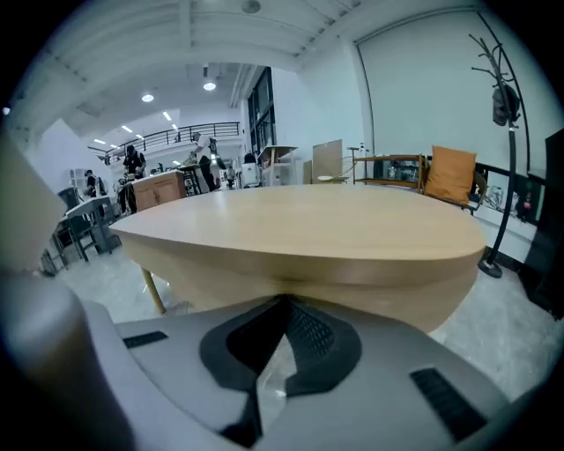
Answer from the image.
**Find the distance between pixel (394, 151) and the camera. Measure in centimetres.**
114.1 cm

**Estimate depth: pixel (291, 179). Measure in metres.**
2.558 m

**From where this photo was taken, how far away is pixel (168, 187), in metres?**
1.208 m

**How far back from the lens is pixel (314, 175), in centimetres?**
217.7 cm

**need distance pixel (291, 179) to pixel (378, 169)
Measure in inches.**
61.6 in

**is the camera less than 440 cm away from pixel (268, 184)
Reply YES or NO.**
YES

